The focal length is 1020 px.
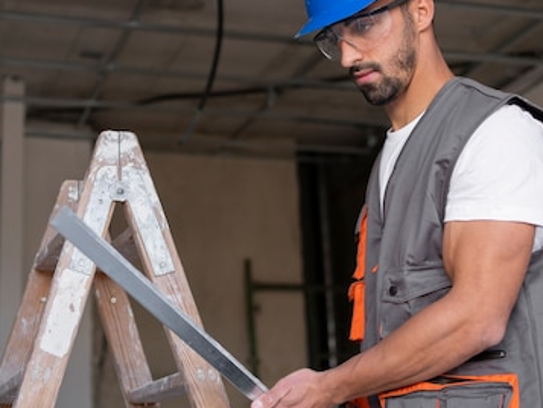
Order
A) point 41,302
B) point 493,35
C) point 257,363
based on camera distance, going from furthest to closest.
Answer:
point 257,363
point 493,35
point 41,302

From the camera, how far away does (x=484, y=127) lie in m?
1.54

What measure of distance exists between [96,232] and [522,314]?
2.32ft

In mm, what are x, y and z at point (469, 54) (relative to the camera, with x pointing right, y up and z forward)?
(1045, 792, 5355)

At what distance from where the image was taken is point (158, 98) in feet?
19.9

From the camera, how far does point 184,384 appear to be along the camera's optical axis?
1.70 m

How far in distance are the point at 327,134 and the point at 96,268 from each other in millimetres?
5192

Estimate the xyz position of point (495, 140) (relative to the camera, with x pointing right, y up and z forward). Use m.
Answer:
(0.34, 0.09, 1.52)

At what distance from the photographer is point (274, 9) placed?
505 centimetres

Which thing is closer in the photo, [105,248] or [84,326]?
[105,248]

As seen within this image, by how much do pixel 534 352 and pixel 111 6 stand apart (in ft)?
12.5

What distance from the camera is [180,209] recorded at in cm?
684

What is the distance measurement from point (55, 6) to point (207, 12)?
0.74 meters

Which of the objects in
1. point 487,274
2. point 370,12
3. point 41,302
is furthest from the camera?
point 41,302

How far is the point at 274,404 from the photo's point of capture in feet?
5.08

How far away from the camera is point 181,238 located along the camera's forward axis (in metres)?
6.79

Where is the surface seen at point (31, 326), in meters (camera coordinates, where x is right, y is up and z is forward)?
(-0.47, -0.24, 2.00)

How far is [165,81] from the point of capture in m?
5.89

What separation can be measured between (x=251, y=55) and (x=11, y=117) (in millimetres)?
1404

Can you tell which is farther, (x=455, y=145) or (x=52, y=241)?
(x=52, y=241)

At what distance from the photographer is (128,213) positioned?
1783mm

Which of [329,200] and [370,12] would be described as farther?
[329,200]

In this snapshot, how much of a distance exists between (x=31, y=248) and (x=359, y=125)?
2228 mm
